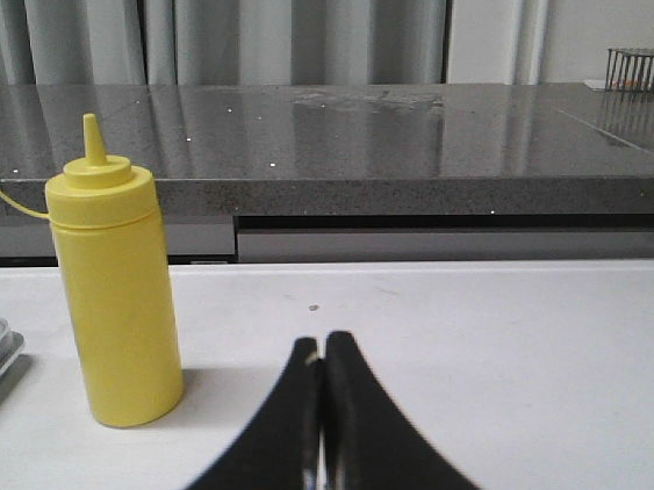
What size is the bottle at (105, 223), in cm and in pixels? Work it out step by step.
Real size ≈ 20.1 cm
Edge pixels: (83, 116), (147, 422)
Size in pixels = √((147 − 83)² + (422 − 116)²) = 313 px
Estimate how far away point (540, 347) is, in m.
0.46
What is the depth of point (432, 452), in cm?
7.4
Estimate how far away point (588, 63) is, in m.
1.12
